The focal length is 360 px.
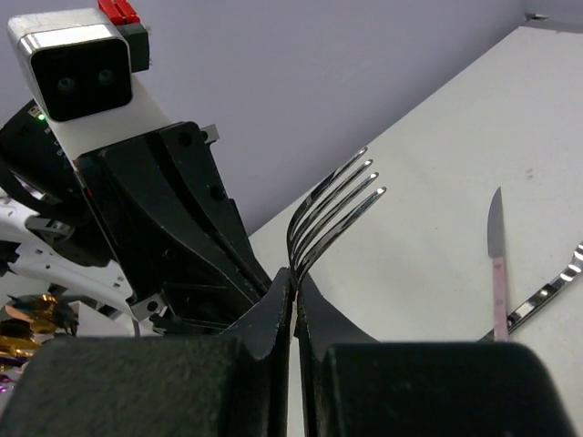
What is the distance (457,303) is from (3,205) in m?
0.475

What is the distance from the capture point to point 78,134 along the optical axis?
0.576 ft

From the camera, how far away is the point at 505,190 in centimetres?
46.6

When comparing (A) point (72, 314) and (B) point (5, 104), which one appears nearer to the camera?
(B) point (5, 104)

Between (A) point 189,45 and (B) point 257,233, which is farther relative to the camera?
(B) point 257,233

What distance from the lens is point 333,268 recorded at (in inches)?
22.14

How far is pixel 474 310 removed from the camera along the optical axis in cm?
39.5

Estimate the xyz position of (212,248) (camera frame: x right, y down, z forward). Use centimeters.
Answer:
(-4.0, 1.1, 16.7)

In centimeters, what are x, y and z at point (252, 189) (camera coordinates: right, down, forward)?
(-9.9, -7.4, 76.9)

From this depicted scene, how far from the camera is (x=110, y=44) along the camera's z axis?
0.161 metres

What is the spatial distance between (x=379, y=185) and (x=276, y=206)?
26.4 centimetres

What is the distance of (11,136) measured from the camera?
0.212m

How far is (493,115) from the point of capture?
0.564 meters

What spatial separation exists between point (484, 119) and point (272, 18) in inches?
15.23

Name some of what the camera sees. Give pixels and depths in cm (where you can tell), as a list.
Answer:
- pink-handled knife [496, 264]: 40.1 cm
- white table [428, 209]: 52.2 cm
- slim shiny metal fork [322, 241]

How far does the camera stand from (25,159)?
218mm

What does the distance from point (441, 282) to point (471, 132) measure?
0.272 m

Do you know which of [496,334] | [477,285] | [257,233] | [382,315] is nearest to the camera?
[496,334]
